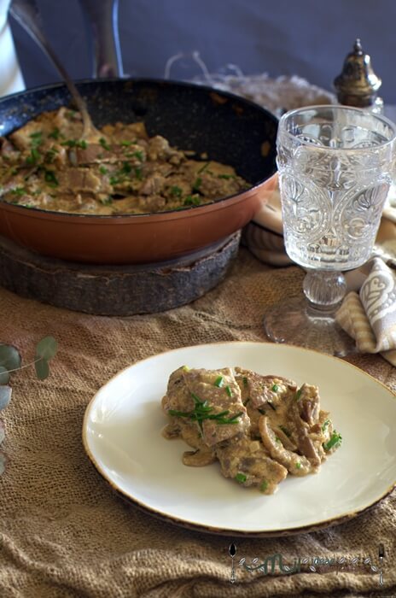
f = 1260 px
1. Give your best guess for how wide the glass stem is. Use inches.
approx. 1.3 inches
2. Tell me how long the mushroom slice at [283, 453] is, end to end. Use inches.
approx. 1.8 inches
3. Need the glass base's length. Use inches.
approx. 3.0 inches
4. If you measured the food portion on plate at [248, 424] with a tape, what would you get along its longest side in inches?
approx. 4.4 inches
